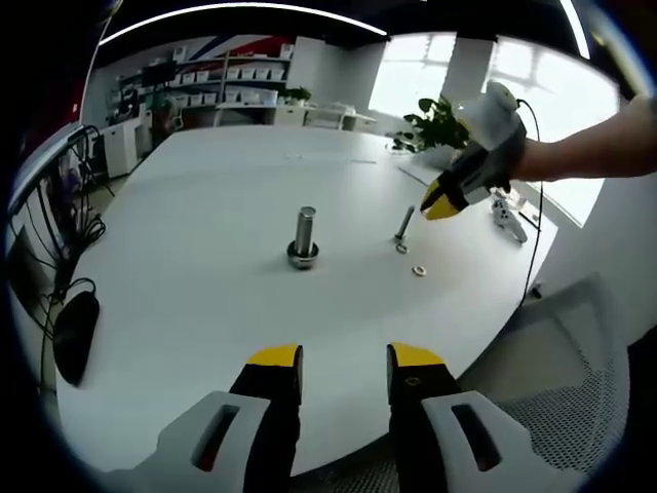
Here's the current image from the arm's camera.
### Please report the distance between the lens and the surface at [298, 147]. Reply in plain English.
The surface at [298, 147] lies at roughly 64.3 centimetres from the camera.

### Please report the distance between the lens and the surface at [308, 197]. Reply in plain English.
The surface at [308, 197] lies at roughly 38.2 centimetres from the camera.

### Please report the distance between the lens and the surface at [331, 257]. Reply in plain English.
The surface at [331, 257] lies at roughly 27.1 centimetres from the camera.

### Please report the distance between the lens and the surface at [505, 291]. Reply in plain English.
The surface at [505, 291] lies at roughly 29.5 centimetres from the camera.

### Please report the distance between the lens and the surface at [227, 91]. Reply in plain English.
The surface at [227, 91] lies at roughly 337.3 centimetres from the camera.

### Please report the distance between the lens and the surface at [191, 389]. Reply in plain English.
The surface at [191, 389] lies at roughly 11.5 centimetres from the camera.

